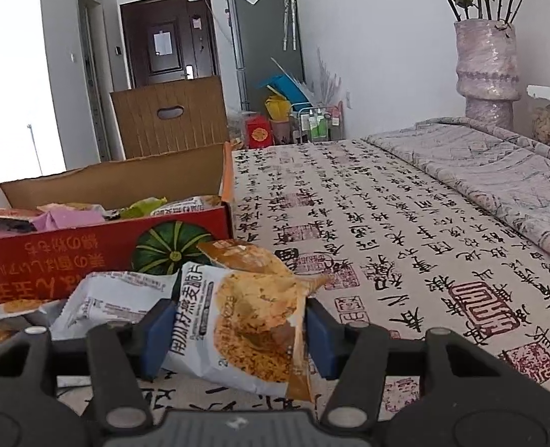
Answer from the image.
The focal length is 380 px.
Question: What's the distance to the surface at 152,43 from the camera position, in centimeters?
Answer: roughly 421.9 cm

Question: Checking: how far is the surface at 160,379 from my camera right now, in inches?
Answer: roughly 7.3 in

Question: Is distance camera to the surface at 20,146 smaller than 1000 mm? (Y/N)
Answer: N

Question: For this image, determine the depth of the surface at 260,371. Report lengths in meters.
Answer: roughly 0.127 m

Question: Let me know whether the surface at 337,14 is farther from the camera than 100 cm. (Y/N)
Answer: Y

